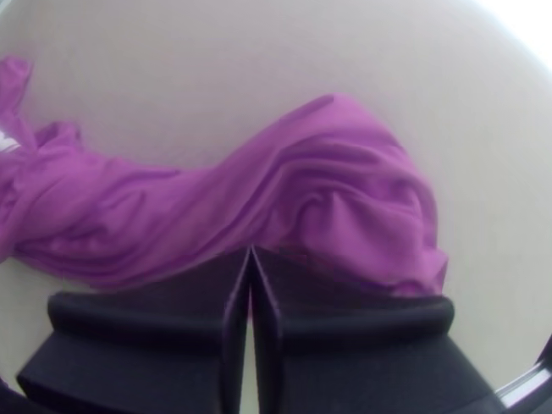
Less than 0.1 m from the camera: is that where the point at (x=309, y=91) is? Format: JSON
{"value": false}
Calculate the distance from the point at (x=154, y=220) to the point at (x=309, y=91). (Unit: m) Format: JSON
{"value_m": 0.136}
From the camera, how far is the point at (x=383, y=113)? (Unit: m) Format: JSON
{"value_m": 0.189}
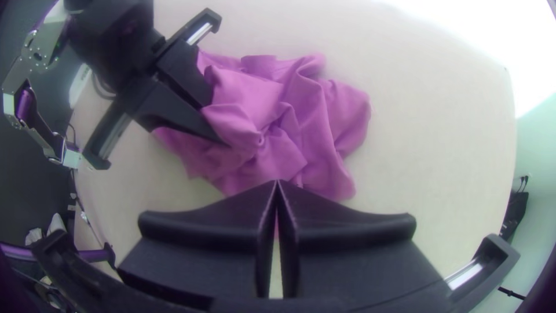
Less than 0.08 m from the camera: is that where the point at (x=349, y=116) is? Format: JSON
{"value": false}
Calculate the distance from the point at (x=116, y=153) to the point at (x=214, y=83). (Unit: m) Format: JSON
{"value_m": 0.353}
From the camera, how far is the point at (x=432, y=82)? (Unit: m) Format: JSON
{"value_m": 0.214}
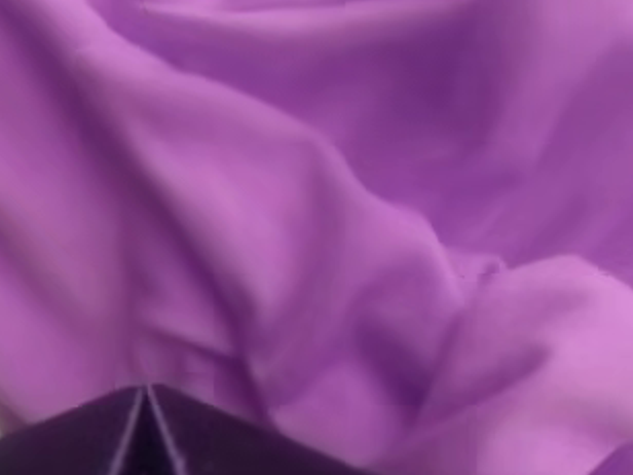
Less than 0.08 m from the camera: is that where the point at (x=25, y=346) is? Format: JSON
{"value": false}
Calculate the distance from the point at (x=25, y=346) to the point at (x=407, y=144). (Unit: m) Format: JSON
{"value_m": 0.075}
From the camera, how far is the point at (x=107, y=293)? (Unit: m) Format: JSON
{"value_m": 0.113}
